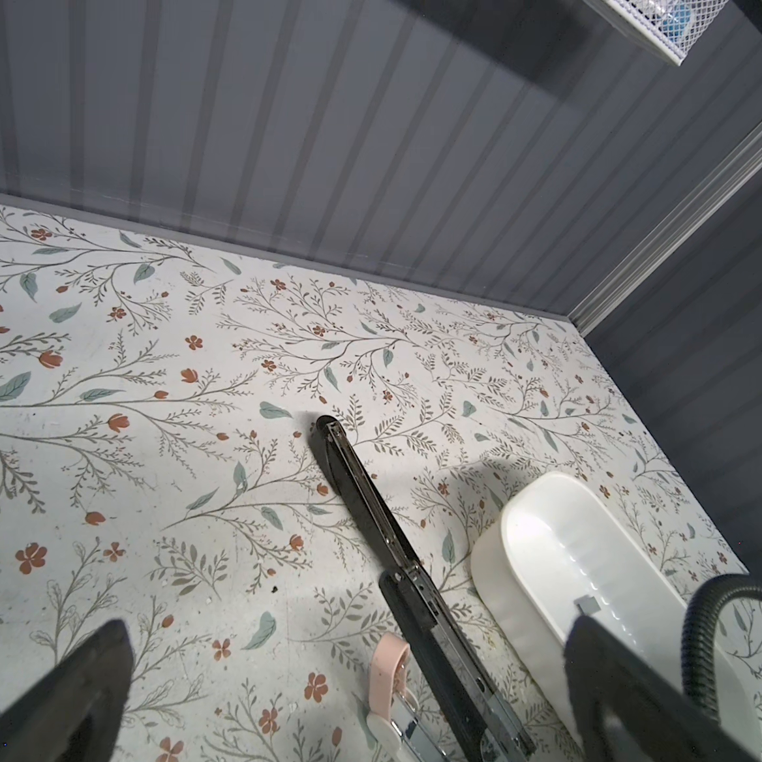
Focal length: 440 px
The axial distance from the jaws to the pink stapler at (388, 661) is 105 millimetres.
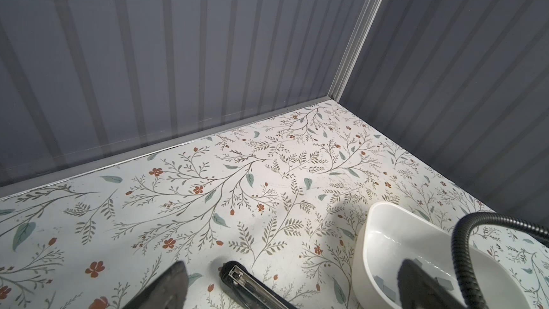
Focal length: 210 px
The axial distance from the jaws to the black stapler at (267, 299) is 87 millimetres.
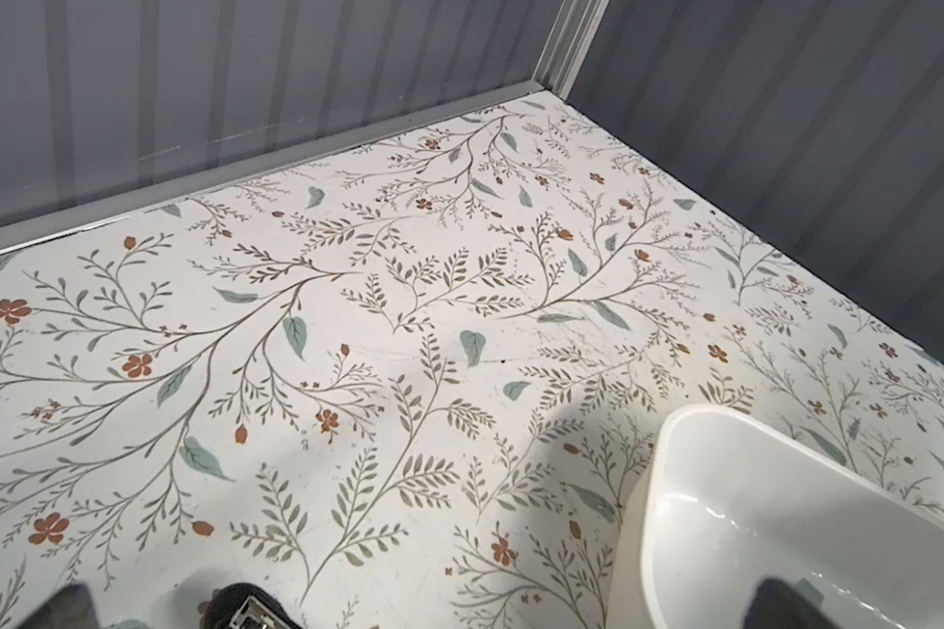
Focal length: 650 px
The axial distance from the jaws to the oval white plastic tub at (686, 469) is 221 millimetres.
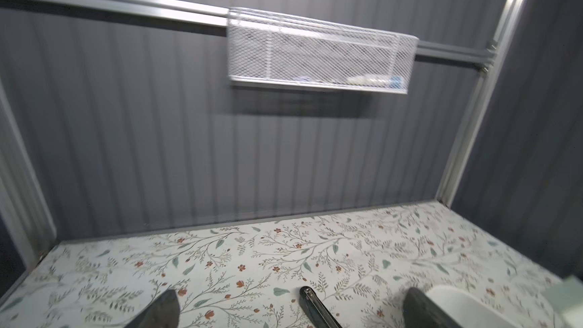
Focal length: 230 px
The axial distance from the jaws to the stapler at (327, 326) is 158 millimetres.
